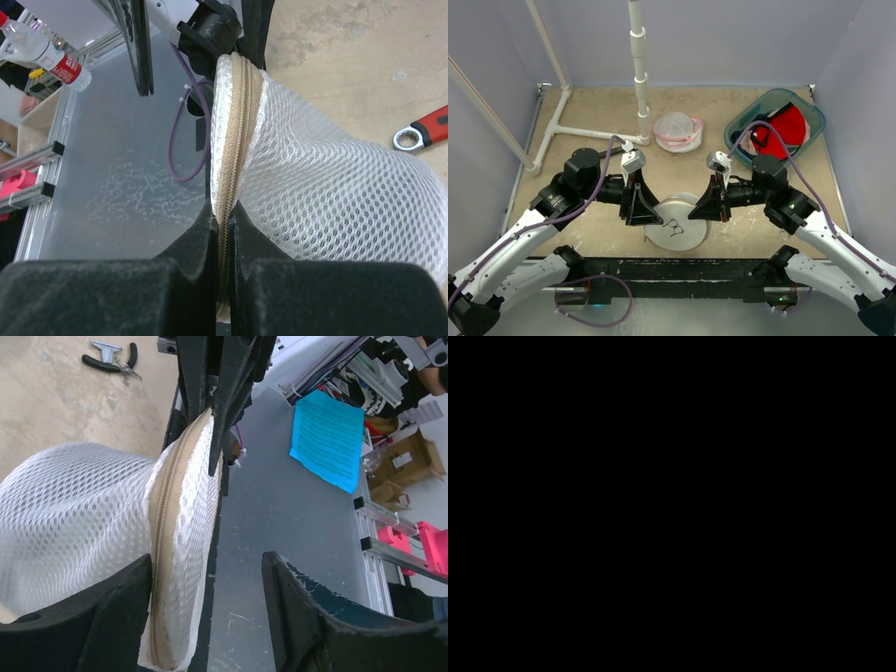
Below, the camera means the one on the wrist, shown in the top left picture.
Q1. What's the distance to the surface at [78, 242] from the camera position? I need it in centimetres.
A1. That's 57.6 cm.

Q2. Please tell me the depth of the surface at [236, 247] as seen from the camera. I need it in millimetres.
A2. 86 mm from the camera.

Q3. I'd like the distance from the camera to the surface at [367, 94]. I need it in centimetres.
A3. The camera is 41.2 cm from the surface at [367, 94].

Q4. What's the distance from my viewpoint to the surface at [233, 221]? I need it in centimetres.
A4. Around 10.8 cm.

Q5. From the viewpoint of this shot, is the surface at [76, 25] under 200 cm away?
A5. yes

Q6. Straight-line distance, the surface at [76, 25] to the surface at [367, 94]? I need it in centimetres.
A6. I'd say 92.4 cm.

